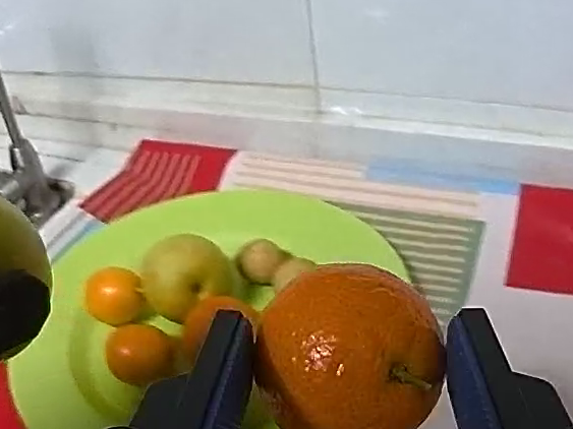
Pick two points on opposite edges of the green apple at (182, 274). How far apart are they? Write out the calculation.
Real size ~ 4.8 cm
Edges: (143, 294), (225, 254)
Apparent size = sqrt((225 - 143)**2 + (294 - 254)**2) = 91 px
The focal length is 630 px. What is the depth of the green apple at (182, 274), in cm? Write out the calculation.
Distance from the camera = focal length * real size / apparent size = 630 * 4.8 / 91 = 33.2 cm
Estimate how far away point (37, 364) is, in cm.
29.0
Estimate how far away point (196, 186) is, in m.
0.436
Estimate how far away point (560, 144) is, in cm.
39.3
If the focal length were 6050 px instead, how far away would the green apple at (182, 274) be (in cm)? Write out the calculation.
Distance from the camera = focal length * real size / apparent size = 6050 * 4.8 / 91 = 319.1 cm
